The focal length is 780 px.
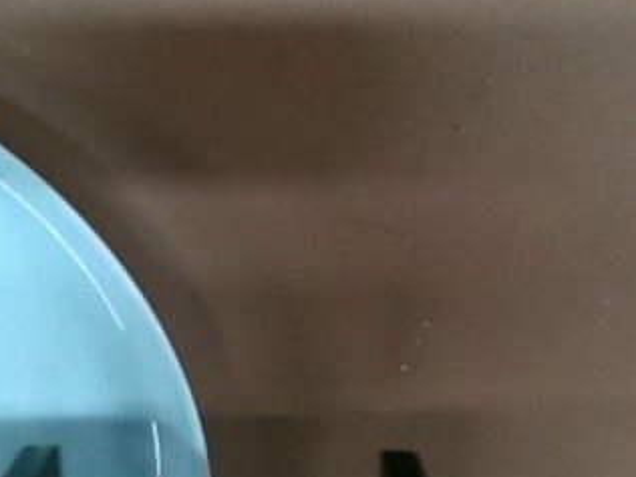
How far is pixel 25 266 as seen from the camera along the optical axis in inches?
5.79

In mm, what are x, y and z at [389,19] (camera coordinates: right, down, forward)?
(13, -40, 141)

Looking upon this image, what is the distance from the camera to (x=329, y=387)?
0.164 metres

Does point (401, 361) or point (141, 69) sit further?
point (401, 361)

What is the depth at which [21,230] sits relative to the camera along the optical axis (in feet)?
0.475

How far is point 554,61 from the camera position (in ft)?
0.479

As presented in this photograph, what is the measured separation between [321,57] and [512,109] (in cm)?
3.8

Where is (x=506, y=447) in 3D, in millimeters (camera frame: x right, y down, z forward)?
(40, 45, 173)

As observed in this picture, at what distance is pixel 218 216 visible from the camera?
0.150 m

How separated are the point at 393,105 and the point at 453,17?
19 mm

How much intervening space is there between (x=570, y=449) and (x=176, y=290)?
0.304ft

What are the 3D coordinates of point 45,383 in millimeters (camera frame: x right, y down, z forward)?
(-55, 29, 155)

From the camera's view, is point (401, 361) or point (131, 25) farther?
point (401, 361)

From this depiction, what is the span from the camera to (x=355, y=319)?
15.9 centimetres

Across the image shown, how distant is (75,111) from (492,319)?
0.092 metres

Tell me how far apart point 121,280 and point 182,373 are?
0.071ft

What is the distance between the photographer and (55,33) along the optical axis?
13.6 centimetres

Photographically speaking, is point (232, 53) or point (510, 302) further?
point (510, 302)

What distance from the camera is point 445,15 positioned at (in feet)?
0.463

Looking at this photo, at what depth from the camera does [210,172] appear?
0.482 ft

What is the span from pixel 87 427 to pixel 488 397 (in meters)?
0.084
